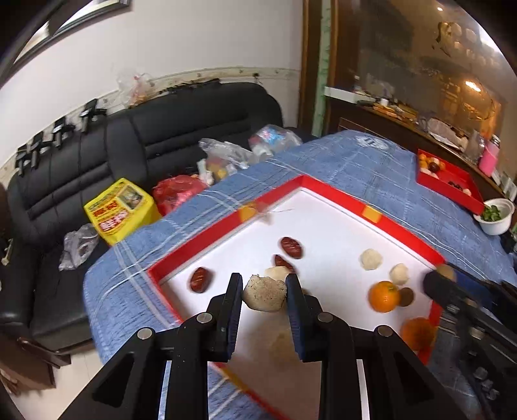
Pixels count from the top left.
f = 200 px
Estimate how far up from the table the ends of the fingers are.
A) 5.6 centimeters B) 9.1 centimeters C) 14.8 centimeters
A) 5.6 centimeters
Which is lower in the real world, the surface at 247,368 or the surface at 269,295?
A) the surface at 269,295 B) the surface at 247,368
B) the surface at 247,368
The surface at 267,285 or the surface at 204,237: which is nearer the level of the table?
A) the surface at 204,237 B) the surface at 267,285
A) the surface at 204,237
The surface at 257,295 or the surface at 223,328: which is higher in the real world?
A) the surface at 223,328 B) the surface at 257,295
A) the surface at 223,328
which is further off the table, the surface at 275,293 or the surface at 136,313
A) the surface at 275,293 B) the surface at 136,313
A) the surface at 275,293
